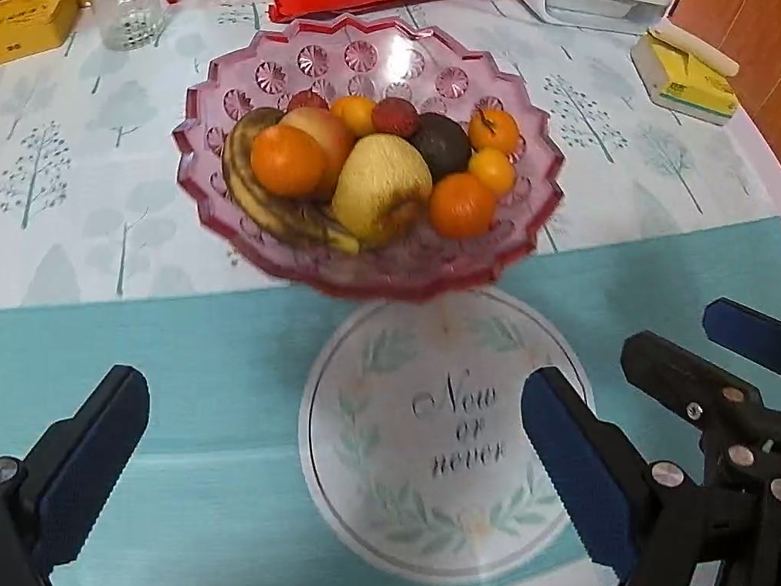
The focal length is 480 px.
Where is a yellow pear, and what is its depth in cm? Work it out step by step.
Position in the image: (378, 186)
Edges: (341, 226), (417, 152)
Size in the image = √((417 - 341)² + (226 - 152)²) = 106 px
Actual size ≈ 6.9 cm
Depth = focal length × actual size / size in the image = 480 × 6.9 / 106 = 31.2 cm
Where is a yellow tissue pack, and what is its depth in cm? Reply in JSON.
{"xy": [687, 79], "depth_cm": 42.6}
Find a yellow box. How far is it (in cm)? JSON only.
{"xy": [13, 25], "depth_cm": 44.3}
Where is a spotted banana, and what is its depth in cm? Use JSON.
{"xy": [254, 195], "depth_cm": 28.8}
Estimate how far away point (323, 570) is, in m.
0.23
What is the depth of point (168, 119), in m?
0.41
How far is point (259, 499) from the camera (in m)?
0.25
